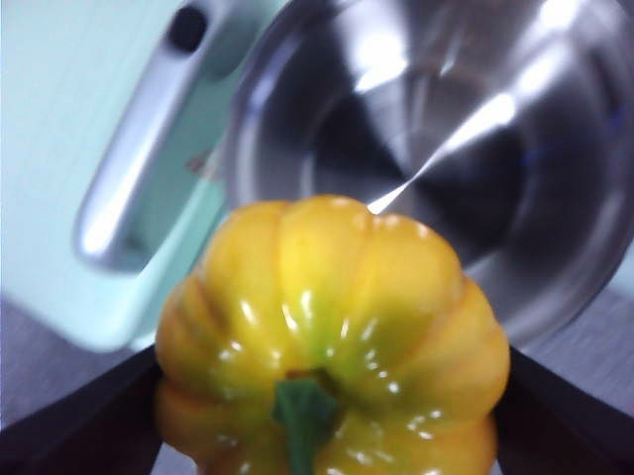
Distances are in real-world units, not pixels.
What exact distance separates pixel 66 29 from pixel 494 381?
268 mm

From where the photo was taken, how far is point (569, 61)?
16.7 cm

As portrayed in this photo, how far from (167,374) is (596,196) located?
15.9 centimetres

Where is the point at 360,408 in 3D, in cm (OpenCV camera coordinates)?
(0.6, 3.0, 7.8)

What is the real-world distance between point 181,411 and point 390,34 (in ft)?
0.529

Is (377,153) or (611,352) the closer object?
(377,153)

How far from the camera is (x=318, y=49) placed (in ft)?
0.581

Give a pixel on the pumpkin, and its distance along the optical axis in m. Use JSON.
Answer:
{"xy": [333, 340], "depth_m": 0.080}

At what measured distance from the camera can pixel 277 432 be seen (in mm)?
79

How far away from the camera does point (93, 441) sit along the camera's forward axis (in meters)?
0.080

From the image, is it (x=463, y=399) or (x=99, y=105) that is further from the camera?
(x=99, y=105)

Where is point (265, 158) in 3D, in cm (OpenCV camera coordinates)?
(-2.4, -3.1, 18.0)

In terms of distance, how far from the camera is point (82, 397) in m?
0.086

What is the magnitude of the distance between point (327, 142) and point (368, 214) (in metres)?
0.114

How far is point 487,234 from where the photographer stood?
197mm

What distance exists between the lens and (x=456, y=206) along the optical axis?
20.1cm

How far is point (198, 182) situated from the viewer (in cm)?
23.6

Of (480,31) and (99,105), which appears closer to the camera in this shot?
(480,31)
